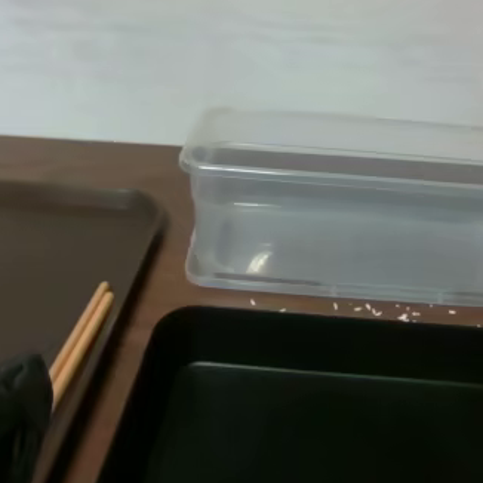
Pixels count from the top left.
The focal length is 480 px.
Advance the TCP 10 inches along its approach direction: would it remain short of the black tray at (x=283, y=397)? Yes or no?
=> No
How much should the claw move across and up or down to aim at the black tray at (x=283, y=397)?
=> Slide 0.1 inches to the right and 6.0 inches down.
